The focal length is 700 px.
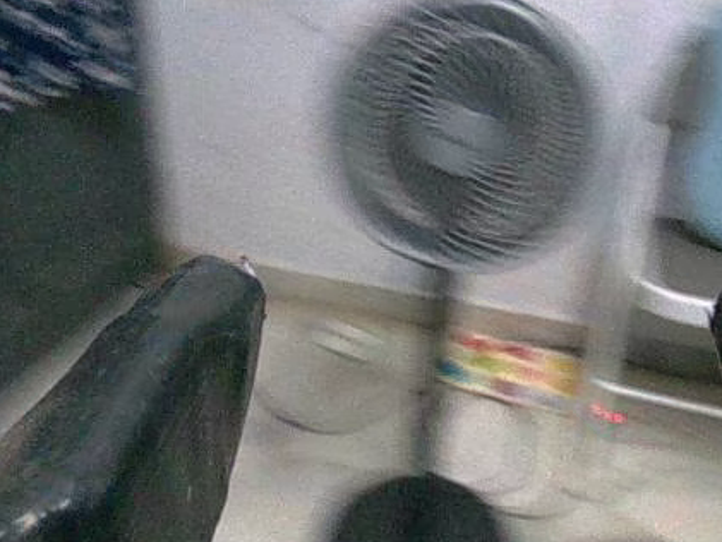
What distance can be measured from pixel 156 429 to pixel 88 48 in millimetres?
1331

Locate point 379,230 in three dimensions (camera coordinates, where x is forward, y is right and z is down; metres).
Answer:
(0.690, 0.019, -0.039)

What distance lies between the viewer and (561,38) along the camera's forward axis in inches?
24.05

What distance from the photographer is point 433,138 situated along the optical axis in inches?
25.94

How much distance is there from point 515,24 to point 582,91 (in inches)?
3.35

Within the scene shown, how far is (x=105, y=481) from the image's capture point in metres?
0.06

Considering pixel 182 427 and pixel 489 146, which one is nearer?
pixel 182 427

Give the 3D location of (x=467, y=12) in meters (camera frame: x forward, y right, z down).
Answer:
(0.621, 0.096, -0.232)

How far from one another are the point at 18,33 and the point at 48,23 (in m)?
0.07

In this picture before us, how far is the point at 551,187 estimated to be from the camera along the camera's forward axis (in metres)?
0.66

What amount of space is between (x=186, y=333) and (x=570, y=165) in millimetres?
619

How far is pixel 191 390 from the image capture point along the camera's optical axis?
73mm

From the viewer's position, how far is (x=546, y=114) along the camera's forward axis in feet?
2.08

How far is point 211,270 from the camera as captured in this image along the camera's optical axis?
0.09 m

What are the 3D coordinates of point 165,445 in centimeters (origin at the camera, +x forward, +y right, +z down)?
(6.8, -1.8, 1.6)

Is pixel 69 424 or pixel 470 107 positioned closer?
pixel 69 424

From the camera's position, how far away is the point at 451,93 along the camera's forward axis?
64.4cm

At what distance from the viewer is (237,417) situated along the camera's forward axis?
3.62 inches

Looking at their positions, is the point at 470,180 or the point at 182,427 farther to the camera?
the point at 470,180

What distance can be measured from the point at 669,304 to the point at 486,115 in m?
0.49

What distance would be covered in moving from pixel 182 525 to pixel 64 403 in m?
0.02
